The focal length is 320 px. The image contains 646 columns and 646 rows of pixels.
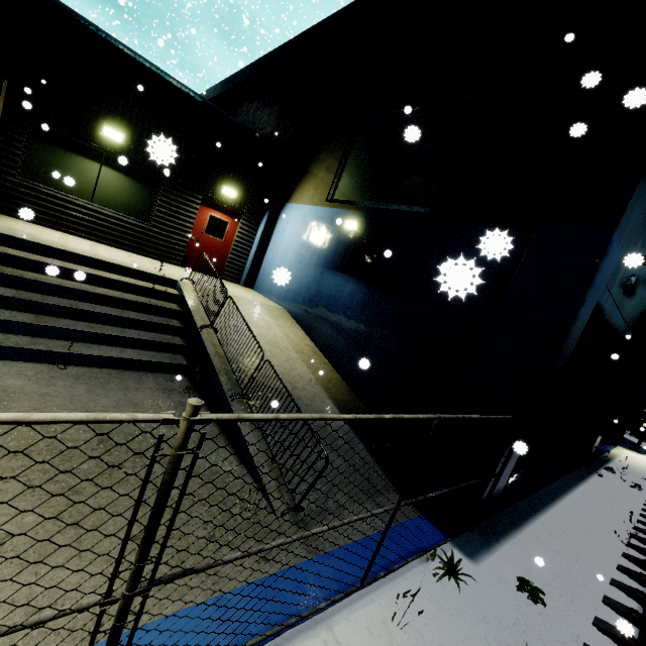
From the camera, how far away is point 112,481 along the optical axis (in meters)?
3.60

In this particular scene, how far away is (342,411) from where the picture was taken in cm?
695

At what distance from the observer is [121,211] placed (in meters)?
9.60

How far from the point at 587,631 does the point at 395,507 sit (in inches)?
130

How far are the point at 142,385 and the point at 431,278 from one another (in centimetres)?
609

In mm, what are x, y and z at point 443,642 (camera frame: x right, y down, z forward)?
(1218, 3226, 3262)

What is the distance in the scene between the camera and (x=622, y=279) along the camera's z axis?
7.86m

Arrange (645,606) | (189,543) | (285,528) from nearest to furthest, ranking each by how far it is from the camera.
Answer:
(189,543) → (285,528) → (645,606)

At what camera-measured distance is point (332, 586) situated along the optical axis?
11.1 feet

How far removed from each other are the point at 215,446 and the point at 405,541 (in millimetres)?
3008

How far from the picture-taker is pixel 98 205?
9.18 metres

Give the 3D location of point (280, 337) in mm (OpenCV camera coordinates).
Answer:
(-1143, 390, 8609)

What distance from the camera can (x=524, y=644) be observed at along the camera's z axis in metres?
3.55

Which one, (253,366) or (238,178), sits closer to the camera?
(253,366)

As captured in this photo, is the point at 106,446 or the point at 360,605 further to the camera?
the point at 106,446

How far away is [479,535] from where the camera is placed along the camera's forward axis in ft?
17.3

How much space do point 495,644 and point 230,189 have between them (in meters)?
12.0

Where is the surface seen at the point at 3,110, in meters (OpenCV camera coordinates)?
(-7.44, -4.95, 7.52)

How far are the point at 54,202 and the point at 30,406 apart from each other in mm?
6923

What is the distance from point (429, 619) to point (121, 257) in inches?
376

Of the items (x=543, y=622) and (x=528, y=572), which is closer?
(x=543, y=622)

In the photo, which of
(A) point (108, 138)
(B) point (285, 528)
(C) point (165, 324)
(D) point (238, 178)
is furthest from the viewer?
(D) point (238, 178)

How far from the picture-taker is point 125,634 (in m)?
2.38
